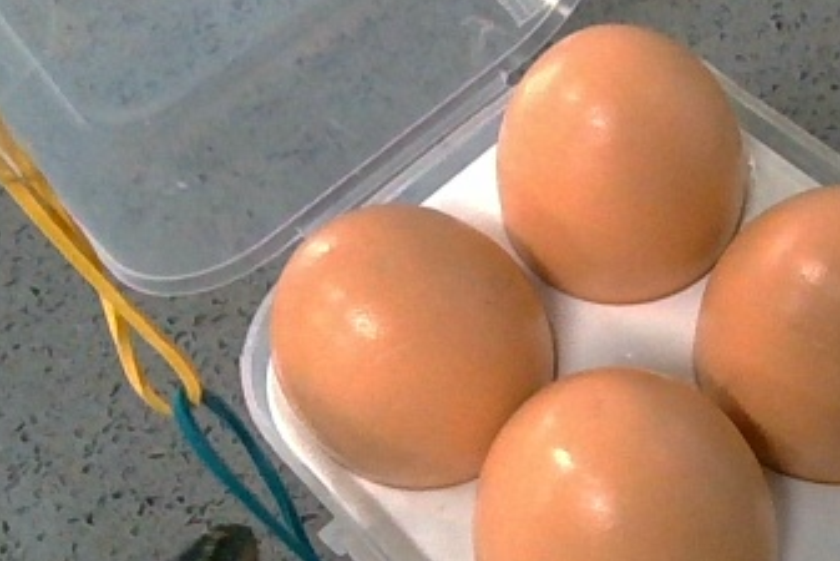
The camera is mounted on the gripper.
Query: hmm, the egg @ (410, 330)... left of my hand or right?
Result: left
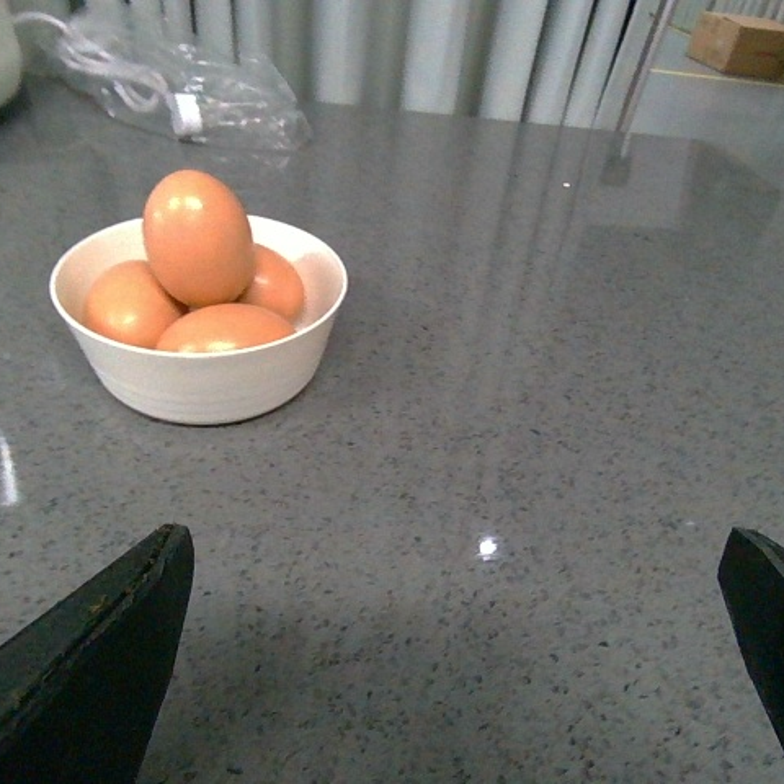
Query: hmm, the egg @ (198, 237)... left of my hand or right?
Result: left
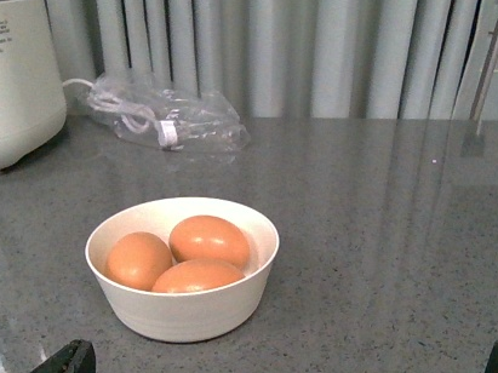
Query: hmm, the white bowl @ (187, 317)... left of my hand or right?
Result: left
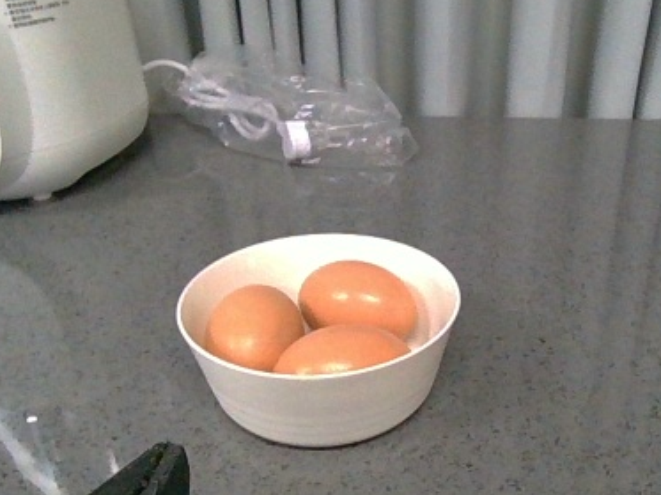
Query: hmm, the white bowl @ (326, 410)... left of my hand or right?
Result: left
